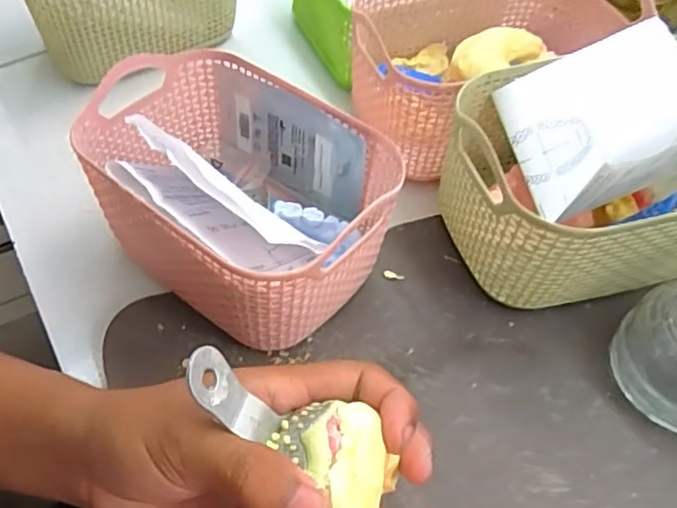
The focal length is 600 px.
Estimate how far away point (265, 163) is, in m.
0.296
